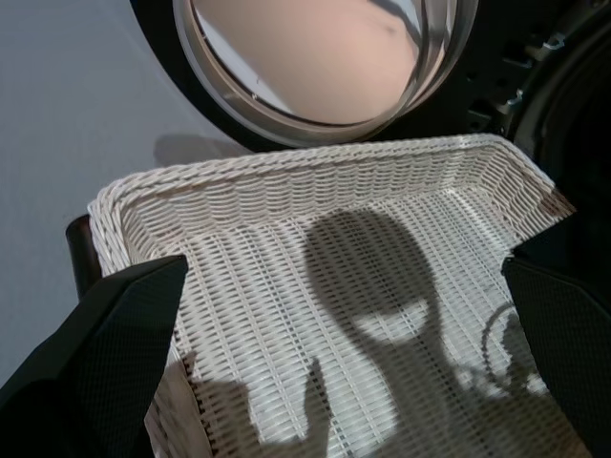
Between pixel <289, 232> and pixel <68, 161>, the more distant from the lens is pixel <68, 161>.
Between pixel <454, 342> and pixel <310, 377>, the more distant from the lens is pixel <454, 342>.
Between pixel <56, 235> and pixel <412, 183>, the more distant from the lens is pixel <56, 235>.
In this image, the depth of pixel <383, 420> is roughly 27.5 cm.
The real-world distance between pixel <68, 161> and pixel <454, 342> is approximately 70.7 cm.
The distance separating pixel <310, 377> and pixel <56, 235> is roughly 53.7 cm.
